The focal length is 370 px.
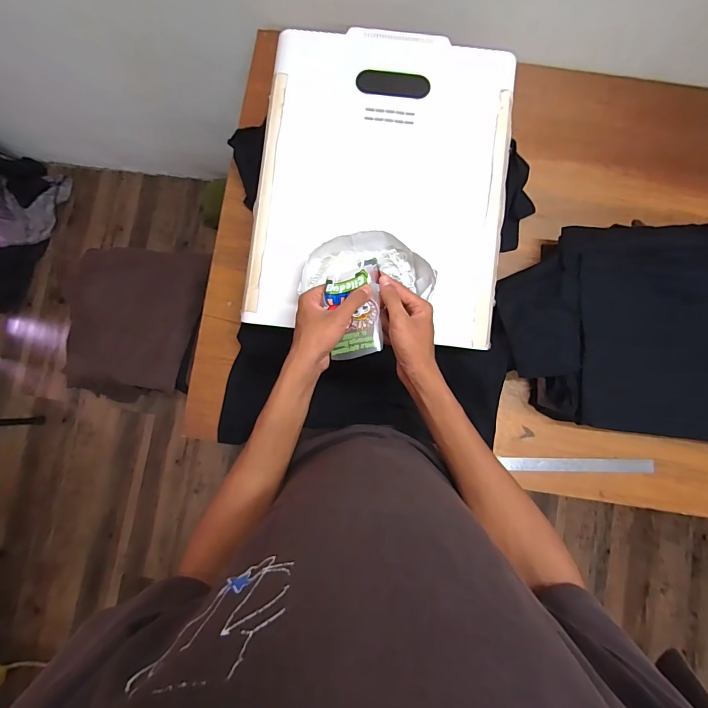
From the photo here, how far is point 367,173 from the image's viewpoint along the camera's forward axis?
0.616m

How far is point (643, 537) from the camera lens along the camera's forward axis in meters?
1.458

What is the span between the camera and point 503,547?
1.280 ft

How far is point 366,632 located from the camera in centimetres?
20.3

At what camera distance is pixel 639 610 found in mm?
1458

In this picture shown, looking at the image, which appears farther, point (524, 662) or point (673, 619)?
point (673, 619)

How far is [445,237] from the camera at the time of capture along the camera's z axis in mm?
611

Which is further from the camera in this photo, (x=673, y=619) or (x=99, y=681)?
(x=673, y=619)

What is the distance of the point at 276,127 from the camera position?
2.014 ft

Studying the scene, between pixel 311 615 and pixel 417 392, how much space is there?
0.282 metres

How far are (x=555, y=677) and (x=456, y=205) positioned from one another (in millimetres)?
592

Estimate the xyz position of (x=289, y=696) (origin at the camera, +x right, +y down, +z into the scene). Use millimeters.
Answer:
(-30, 161, 174)

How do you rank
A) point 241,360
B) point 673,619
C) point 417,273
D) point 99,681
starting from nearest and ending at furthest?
point 99,681 → point 417,273 → point 241,360 → point 673,619

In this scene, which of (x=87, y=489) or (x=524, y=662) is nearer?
(x=524, y=662)

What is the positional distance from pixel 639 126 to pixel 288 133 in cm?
74.8

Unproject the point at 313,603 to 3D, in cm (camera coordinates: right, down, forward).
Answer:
(-2.4, 14.7, 21.8)

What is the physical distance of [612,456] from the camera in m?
0.739

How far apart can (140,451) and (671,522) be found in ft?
6.966

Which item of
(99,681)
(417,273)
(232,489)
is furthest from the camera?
(417,273)

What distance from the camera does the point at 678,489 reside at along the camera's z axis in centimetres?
72.7

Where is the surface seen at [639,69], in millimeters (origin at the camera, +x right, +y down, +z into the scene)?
(732, -727, 946)

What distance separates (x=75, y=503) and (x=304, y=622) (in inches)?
69.87

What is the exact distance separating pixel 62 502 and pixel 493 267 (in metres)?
1.826
